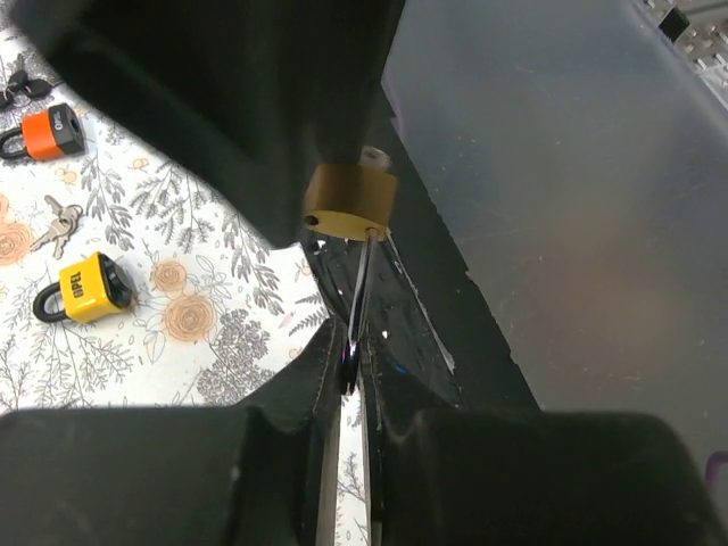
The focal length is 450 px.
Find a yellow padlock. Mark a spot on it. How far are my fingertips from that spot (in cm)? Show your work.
Where the fingertips would meet: at (350, 331), depth ≈ 14.9 cm
Yellow padlock: at (94, 287), depth ≈ 33.6 cm
Forward = object depth − fingertip depth = 33.6 − 14.9 = 18.7 cm
Right of the fingertips ≈ -19.6 cm
Down from the fingertips ≈ -1.0 cm
Straight-line distance = √(forward² + right² + down²) = √(18.7² + (-19.6)² + (-1.0)²) = 27.1 cm
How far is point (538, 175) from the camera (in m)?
0.45
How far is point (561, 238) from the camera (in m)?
0.42
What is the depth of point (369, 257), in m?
0.15
